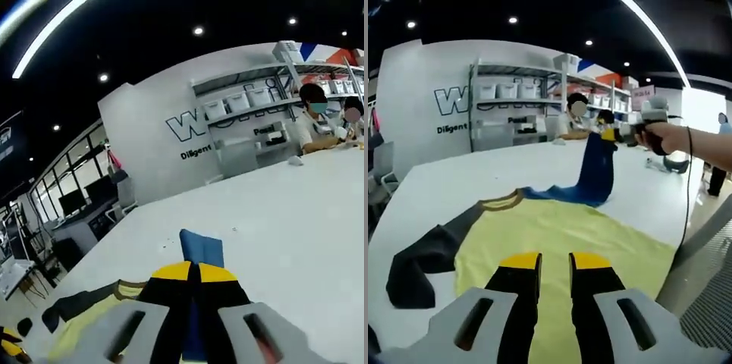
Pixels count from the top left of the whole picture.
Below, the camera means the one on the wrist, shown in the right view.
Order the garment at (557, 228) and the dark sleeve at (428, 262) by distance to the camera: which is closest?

The dark sleeve is nearer.

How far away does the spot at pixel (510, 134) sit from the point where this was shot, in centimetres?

209.1cm.

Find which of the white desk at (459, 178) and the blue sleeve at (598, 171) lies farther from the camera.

The white desk, by depth.

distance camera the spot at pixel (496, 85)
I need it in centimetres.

Around 196.1cm.

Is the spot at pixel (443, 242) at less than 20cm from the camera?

no

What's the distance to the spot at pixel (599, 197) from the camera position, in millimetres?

Depth: 440mm.

